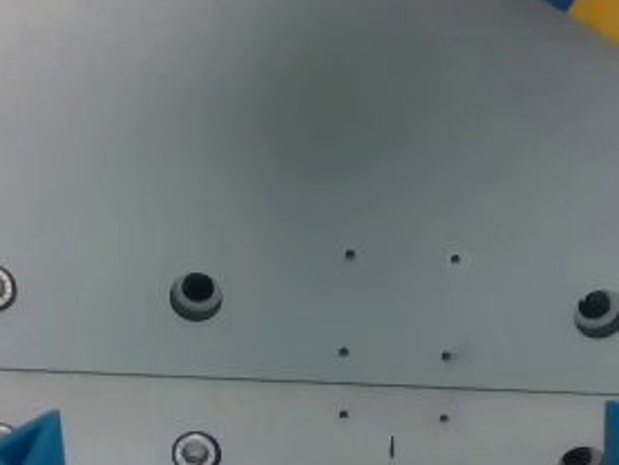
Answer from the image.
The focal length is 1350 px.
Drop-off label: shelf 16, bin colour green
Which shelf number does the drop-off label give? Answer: The label gives shelf 16.
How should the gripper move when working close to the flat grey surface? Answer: Slowly, without scraping the surface.
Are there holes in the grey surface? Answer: Yes, the grey surface has several holes in it.
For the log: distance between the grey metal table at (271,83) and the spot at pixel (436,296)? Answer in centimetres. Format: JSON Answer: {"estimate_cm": 9.3}
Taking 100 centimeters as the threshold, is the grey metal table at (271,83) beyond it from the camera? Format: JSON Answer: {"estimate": false}
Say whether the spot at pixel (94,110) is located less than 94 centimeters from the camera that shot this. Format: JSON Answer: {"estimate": true}
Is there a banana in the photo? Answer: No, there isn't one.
